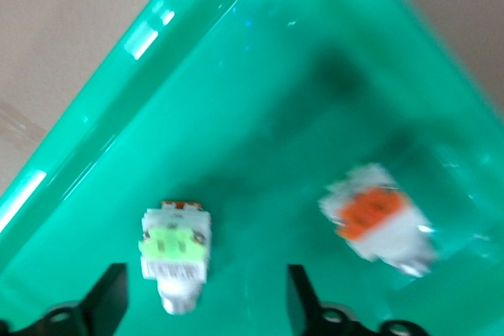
To get my fingers lined up with the green tray seen at (273, 70), which way and how far do I move sideways (mm)? Positive means left.
-33
In the wrist camera's image, what's the vertical gap between the green tray seen at (273, 70) and the gripper's pointing direction (mm)? Count up as positive.
101
Estimate the distance from the camera to the green tray seen at (273, 70). Report lengths in mm.
174
